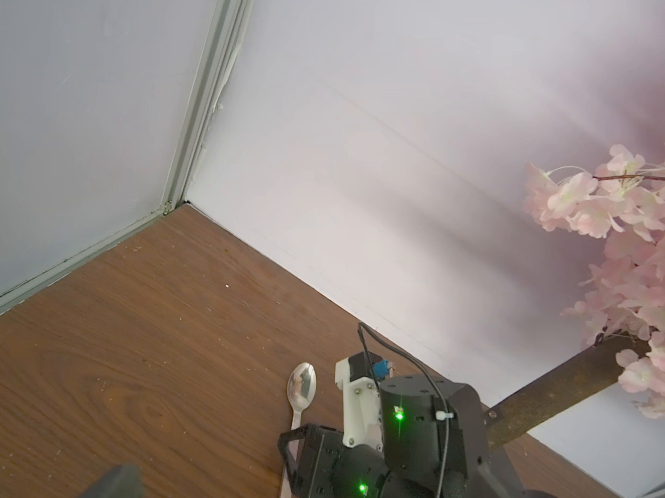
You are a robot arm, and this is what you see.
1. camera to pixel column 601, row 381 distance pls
Approximately 480 mm
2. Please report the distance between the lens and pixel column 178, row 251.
Approximately 552 mm
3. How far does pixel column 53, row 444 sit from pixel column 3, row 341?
Approximately 118 mm
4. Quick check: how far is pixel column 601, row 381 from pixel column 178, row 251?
Approximately 648 mm
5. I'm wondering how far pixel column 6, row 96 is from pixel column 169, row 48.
Approximately 230 mm
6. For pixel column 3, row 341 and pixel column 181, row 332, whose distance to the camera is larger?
Pixel column 181, row 332
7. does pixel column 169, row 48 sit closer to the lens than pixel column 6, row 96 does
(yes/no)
No
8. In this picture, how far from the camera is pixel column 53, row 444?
Approximately 269 mm
